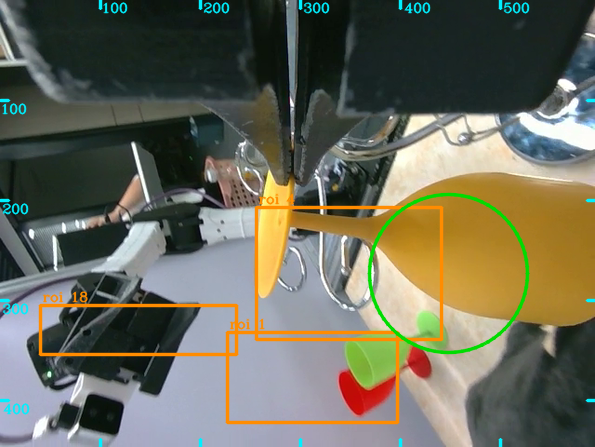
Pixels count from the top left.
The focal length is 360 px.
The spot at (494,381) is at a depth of 41.8 centimetres.
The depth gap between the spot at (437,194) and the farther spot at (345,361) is 69.6 centimetres.
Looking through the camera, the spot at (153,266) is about 101.6 centimetres away.
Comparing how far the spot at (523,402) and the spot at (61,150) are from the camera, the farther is the spot at (61,150).
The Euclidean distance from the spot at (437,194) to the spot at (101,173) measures 450.5 centimetres.
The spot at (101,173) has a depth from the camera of 405.7 centimetres.
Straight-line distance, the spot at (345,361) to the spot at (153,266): 57.6 centimetres.
